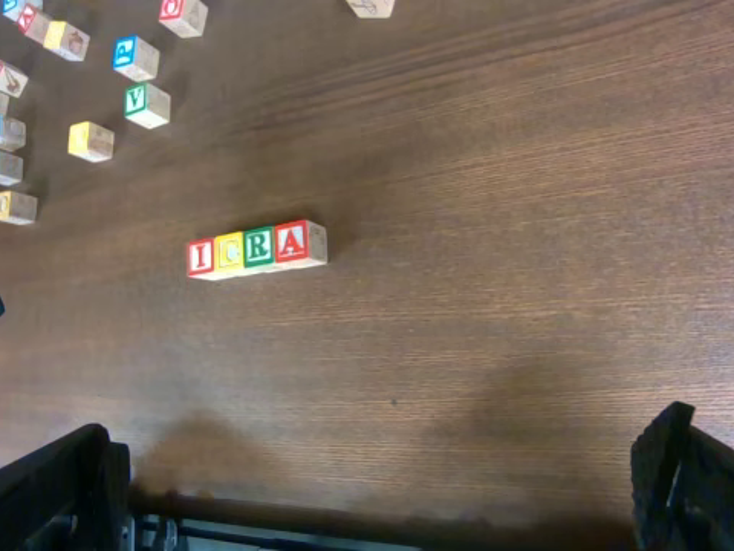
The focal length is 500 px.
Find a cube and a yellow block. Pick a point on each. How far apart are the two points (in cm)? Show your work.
Cube: at (2, 167), depth ≈ 59.1 cm
Yellow block: at (230, 262), depth ≈ 40.3 cm
Gap in the image plane ≈ 34.4 cm
Depth gap = 59.1 - 40.3 = 18.8 cm
Total distance = sqrt(gap in the image plane^2 + depth gap^2) = sqrt(34.4^2 + 18.8^2) = 39.2 cm
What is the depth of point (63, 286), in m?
0.536
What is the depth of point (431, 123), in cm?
37.2
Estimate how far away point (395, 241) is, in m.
0.373
